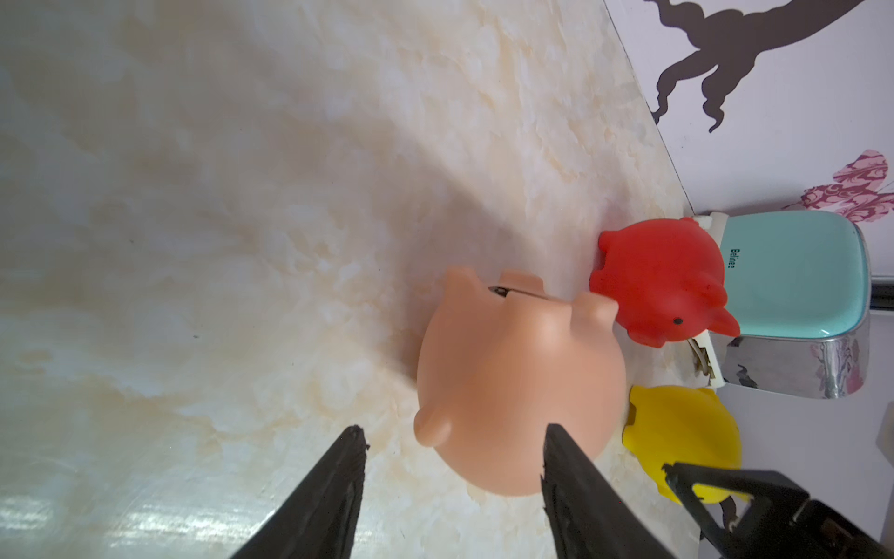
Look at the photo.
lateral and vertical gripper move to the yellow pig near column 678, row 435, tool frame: 9.7 inches to the right, then 8.6 inches down.
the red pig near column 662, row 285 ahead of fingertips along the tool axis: 6.9 inches.
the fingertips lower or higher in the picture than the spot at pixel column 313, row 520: Higher.
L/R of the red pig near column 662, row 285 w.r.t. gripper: Right.
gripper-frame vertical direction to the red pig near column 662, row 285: Down.
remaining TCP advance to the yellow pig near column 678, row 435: 6.4 inches.
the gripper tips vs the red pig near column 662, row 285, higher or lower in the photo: Lower.
